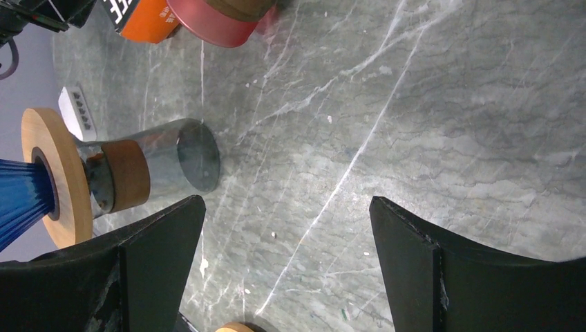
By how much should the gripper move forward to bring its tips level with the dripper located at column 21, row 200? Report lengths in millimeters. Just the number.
38
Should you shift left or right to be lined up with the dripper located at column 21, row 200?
left
